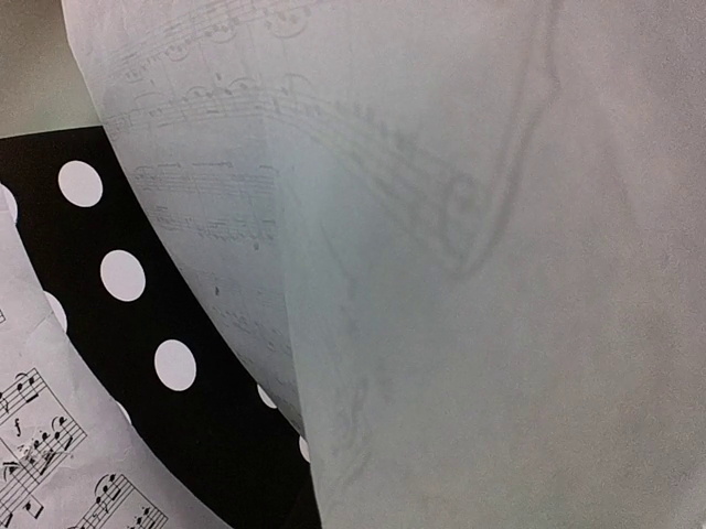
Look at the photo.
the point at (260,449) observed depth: 0.163m
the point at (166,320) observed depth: 0.147m
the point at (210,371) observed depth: 0.157m
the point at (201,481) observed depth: 0.126m
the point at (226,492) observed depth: 0.133m
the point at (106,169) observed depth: 0.141m
